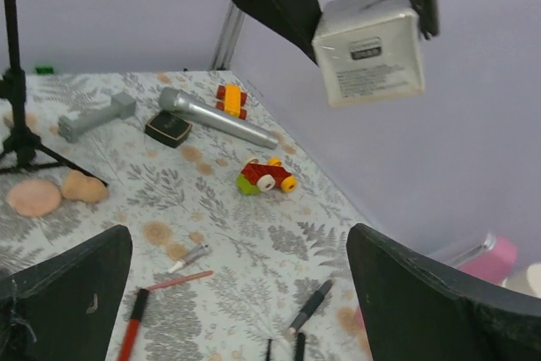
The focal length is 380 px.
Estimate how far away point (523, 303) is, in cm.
7.2
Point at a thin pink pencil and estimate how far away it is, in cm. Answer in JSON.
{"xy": [196, 276], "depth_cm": 48.2}
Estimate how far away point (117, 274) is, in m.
0.13
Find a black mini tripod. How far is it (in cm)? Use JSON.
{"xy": [24, 142], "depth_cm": 45.7}
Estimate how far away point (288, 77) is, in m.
0.78
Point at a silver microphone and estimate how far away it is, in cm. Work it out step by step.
Pixel: (178, 102)
Edges: (161, 94), (276, 146)
Size in pixels = sqrt((276 - 161)^2 + (146 - 94)^2) = 126 px
Real size ≈ 23.3 cm
Distance from the camera = focal length * real size / size in pixels = 380 * 23.3 / 126 = 70.3 cm
